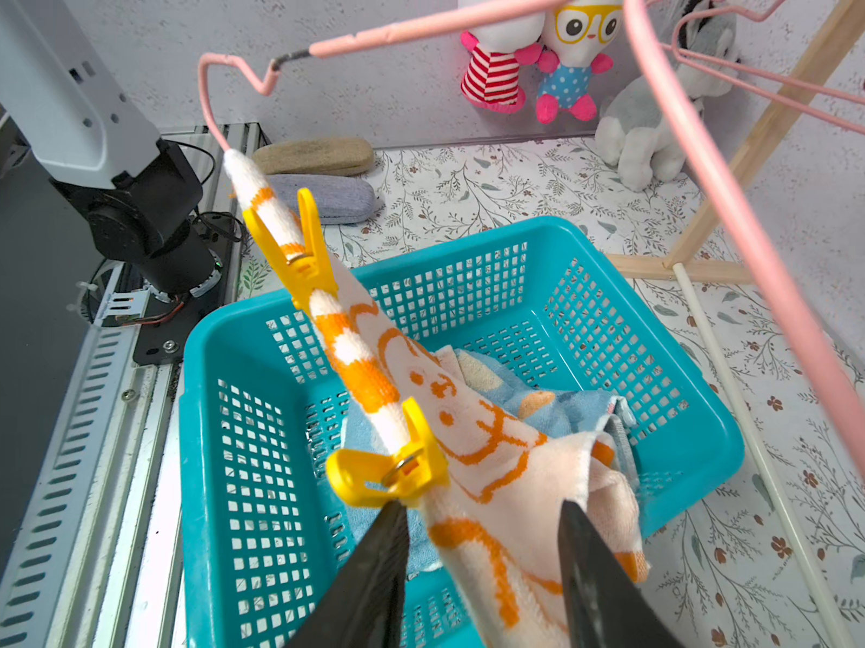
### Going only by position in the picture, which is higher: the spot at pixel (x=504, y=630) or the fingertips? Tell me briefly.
The fingertips are higher in the picture.

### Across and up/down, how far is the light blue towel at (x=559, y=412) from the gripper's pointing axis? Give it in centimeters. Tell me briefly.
Move 5.9 centimeters right and 10.1 centimeters down.

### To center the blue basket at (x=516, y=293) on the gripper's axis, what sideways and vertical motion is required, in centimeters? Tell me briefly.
It's 3.6 centimeters right and 7.6 centimeters down.

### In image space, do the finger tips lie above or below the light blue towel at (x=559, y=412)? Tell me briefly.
The finger tips appear below the light blue towel at (x=559, y=412) in the image.

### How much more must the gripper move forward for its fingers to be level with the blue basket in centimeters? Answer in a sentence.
The remaining forward travel before the fingers are even with the blue basket is 32.3 centimeters.

